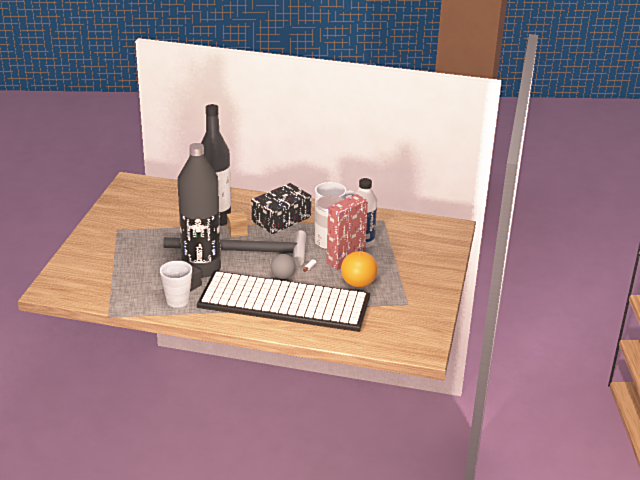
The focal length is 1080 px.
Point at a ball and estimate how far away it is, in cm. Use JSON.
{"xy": [283, 266], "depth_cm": 240.0}
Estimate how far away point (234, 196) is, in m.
2.738
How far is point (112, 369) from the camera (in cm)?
329.3
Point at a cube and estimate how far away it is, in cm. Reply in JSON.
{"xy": [237, 224], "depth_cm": 256.1}
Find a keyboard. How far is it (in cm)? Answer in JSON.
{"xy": [285, 301], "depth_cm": 233.7}
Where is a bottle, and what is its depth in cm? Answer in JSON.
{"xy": [199, 213], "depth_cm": 234.0}
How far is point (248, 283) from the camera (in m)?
2.390
